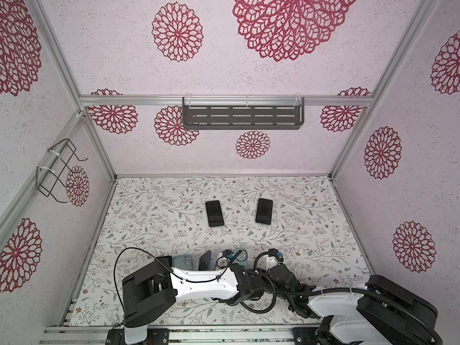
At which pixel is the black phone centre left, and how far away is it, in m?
(214, 215), 1.069 m
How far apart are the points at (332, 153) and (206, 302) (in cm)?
93.6
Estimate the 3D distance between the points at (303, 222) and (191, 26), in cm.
87.6
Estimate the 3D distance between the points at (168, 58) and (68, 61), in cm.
35.9
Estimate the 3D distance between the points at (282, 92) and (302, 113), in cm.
11.7
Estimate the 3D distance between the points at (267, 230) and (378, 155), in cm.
55.1
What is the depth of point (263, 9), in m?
0.729
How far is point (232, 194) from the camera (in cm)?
115.8
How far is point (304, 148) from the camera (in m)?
1.164
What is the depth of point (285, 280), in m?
0.666
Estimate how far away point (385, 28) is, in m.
0.775
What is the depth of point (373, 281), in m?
0.495
